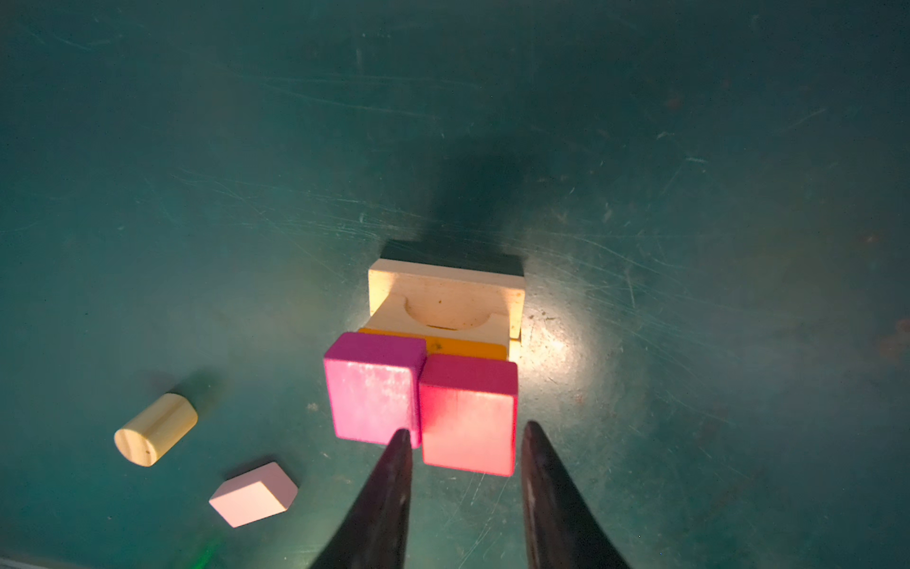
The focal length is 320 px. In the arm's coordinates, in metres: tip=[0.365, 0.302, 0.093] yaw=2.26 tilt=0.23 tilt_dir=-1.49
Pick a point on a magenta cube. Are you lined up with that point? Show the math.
Magenta cube: at (375, 389)
Spot straight below the gripper: (457, 435)
Offset right in the image ≈ -0.025 m
Offset up in the image ≈ 0.012 m
Image right, in the arm's axes = (cos(yaw), sin(yaw)) = (cos(2.26), sin(2.26)) = (-0.636, 0.772)
Image up, in the arm's axes = (-sin(yaw), cos(yaw)) = (-0.772, -0.636)
Move = offset right * image right + offset up * image up = -0.025 * (-0.636, 0.772) + 0.012 * (-0.772, -0.636) = (0.007, -0.027) m
Goal = tip + move = (0.365, 0.302) + (0.007, -0.027) = (0.372, 0.275) m
Length of the move = sqrt(0.007^2 + (-0.027)^2) = 0.028 m
Lined up (within 0.02 m)? 0.028 >= 0.02, so no
